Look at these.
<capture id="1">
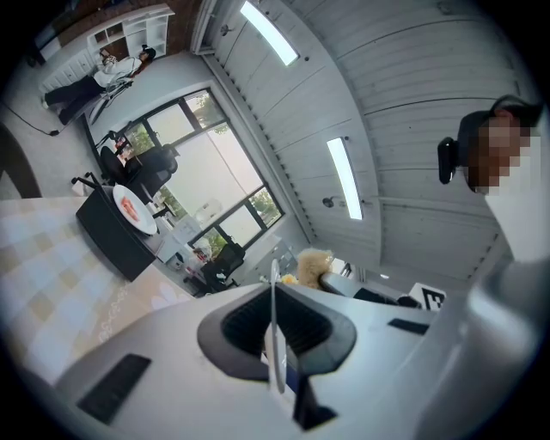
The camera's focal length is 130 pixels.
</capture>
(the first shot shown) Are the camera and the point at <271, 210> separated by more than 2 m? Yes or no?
Yes.

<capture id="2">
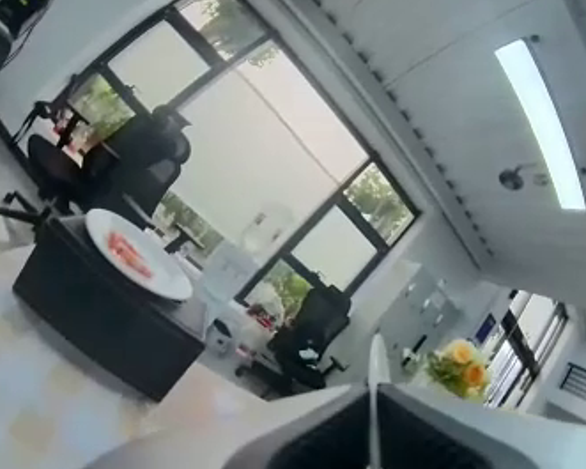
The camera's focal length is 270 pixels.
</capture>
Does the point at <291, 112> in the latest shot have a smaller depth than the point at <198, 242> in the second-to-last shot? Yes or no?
No.

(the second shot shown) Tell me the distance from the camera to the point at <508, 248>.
2.55 m.

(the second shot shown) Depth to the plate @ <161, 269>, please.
0.36 m.

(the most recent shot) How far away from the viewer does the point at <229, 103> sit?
2.62 m.

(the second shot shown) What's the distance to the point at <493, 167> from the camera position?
1.99 m.

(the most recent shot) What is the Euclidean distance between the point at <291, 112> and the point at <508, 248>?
3.01 m.

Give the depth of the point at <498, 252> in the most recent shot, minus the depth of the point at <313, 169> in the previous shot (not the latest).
0.53 m.

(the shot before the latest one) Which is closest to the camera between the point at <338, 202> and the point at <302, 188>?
The point at <338, 202>.

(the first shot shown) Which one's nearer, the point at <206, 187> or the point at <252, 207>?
The point at <206, 187>.

